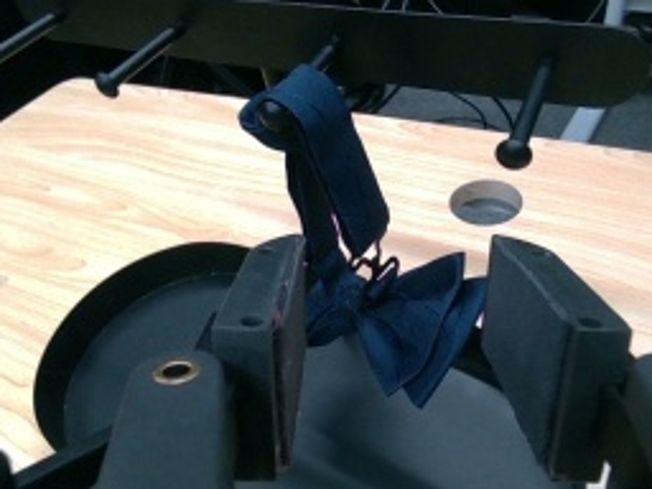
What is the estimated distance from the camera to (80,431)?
310 mm

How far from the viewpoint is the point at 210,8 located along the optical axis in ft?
0.64

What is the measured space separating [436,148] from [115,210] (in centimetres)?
26.8

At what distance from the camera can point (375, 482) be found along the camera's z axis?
25.3 cm

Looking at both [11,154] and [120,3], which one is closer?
[120,3]

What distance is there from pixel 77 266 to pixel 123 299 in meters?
0.08

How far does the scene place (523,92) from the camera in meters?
0.16

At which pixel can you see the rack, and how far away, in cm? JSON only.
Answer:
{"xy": [322, 39], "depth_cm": 18.1}

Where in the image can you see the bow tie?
[411,322]

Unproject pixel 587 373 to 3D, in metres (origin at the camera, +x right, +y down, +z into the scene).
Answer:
(0.035, 0.017, 0.073)

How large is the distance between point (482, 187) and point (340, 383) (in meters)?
0.18

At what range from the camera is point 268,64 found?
0.20m

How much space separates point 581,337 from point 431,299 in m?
0.12

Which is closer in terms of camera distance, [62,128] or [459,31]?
[459,31]

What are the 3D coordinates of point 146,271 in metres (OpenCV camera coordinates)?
(-0.117, 0.018, 0.368)

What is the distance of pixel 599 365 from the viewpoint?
0.236ft

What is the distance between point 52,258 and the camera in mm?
437

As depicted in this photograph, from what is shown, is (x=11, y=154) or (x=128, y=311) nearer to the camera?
(x=128, y=311)

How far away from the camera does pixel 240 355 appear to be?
0.243 ft
